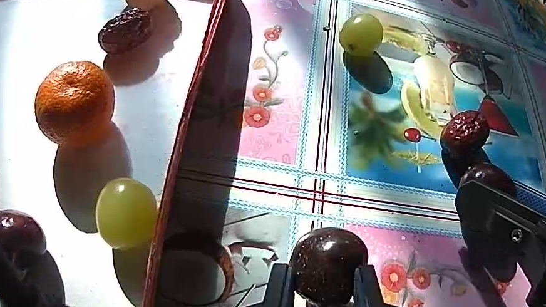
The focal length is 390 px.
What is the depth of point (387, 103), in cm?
19.8
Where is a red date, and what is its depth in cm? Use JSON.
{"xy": [131, 27], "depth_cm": 16.2}
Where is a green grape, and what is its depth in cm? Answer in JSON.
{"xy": [127, 205], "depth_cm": 12.0}
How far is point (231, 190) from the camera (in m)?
0.16
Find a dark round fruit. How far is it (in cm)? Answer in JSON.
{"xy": [325, 259], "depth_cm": 12.1}
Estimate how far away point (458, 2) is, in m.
0.27
